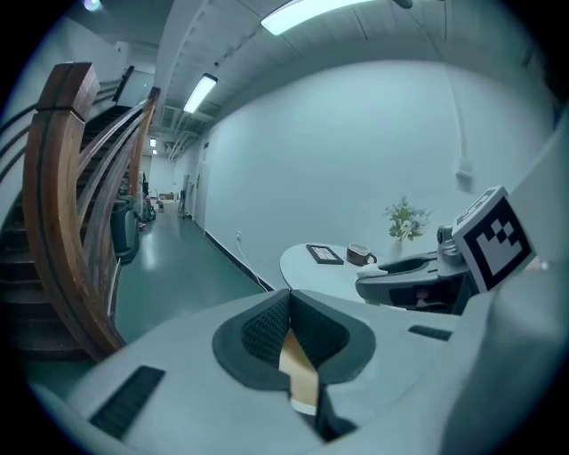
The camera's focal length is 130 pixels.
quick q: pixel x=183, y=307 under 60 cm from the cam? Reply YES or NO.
NO

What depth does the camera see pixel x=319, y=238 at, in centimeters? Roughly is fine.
90 cm

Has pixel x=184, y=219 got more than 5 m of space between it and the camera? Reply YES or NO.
NO

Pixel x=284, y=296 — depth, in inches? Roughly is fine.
4 in

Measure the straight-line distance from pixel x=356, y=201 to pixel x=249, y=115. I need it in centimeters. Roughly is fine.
167 cm

